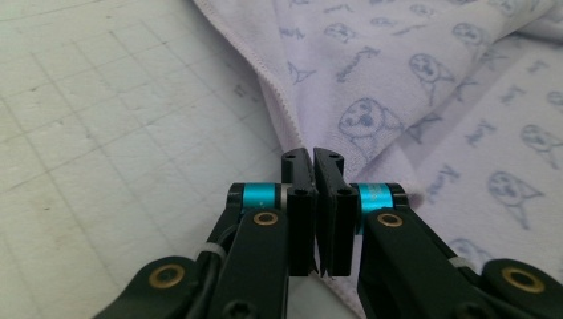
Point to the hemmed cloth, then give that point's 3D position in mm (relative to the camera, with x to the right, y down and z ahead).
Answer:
(425, 85), at (81, -41, 161)

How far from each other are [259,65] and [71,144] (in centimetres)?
9.0

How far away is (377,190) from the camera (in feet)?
0.269

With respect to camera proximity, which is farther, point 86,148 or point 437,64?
point 437,64

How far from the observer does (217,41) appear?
0.579ft

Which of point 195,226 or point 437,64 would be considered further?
point 437,64

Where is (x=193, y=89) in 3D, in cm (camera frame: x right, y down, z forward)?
(-4.7, -3.7, 15.1)

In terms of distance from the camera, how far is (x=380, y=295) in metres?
0.068

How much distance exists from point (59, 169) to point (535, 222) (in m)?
0.218

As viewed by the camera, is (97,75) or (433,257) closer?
(433,257)

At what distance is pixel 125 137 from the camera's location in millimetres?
128

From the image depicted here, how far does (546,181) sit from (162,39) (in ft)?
0.764

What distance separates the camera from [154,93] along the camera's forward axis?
14.5 centimetres

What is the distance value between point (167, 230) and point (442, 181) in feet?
0.431

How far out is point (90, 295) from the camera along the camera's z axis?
9.3cm

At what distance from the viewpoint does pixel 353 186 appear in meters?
0.085

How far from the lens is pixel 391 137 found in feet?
0.455

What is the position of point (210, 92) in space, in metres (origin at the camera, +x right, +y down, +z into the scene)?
(-0.038, -0.035, 0.152)
